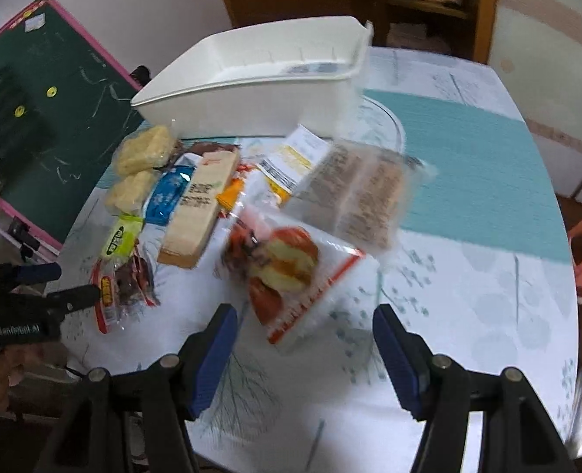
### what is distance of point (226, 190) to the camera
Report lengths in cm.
22.3 centimetres.

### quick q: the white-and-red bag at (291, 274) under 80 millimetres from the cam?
No.

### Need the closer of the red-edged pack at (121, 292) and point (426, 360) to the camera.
Point (426, 360).

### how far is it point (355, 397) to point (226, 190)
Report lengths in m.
0.192 metres.

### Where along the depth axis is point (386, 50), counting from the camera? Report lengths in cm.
39.4 centimetres.

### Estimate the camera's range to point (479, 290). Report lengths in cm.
16.8 centimetres.

